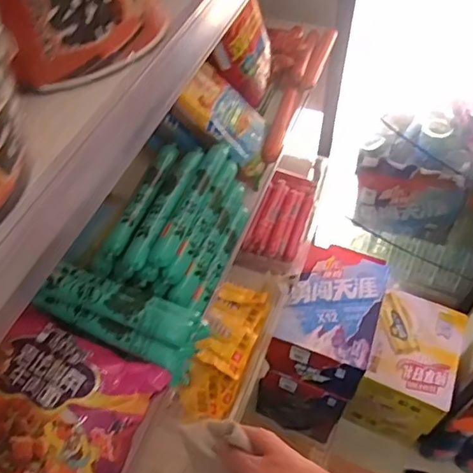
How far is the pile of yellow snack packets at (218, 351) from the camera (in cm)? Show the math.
Opposite edges: (246, 287), (195, 419)
True span ≈ 21.3 cm
Span in the image = √((246 − 195)² + (419 − 287)²) = 142 px
Focal length ≈ 510 px
Distance from the camera = focal length × true span / span in the image = 510 × 21.3 / 142 = 76.5 cm
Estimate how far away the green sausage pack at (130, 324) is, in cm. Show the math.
Opposite edges: (52, 272), (193, 353)
True span ≈ 14.9 cm
Span in the image = √((193 − 52)² + (353 − 272)²) = 163 px
Distance from the camera = focal length × true span / span in the image = 510 × 14.9 / 163 = 46.6 cm
